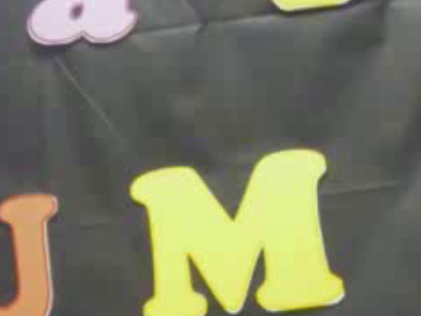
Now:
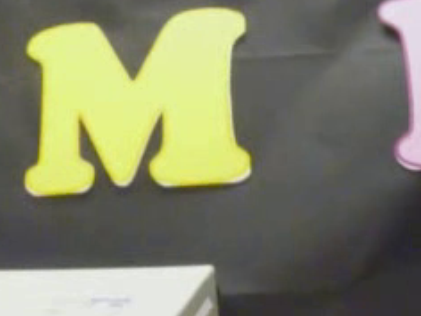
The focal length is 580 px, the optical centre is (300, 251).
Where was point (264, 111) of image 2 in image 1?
[351, 240]
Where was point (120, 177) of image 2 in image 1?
[230, 306]
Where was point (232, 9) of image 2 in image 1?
[312, 150]
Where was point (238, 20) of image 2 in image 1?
[319, 160]
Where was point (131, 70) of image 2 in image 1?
[229, 211]
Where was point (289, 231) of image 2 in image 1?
out of view
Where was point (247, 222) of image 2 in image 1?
out of view
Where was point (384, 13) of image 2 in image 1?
out of view
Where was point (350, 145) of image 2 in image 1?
out of view
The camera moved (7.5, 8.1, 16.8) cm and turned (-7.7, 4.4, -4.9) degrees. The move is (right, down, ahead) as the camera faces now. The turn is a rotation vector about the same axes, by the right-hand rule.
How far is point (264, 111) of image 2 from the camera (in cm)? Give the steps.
Same point in image 1: (351, 240)
Lens distortion: too large to triangulate
Depth by eye: about 86.8 cm
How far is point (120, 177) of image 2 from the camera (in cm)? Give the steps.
Same point in image 1: (230, 306)
Lens distortion: too large to triangulate
Depth by eye: about 87.3 cm
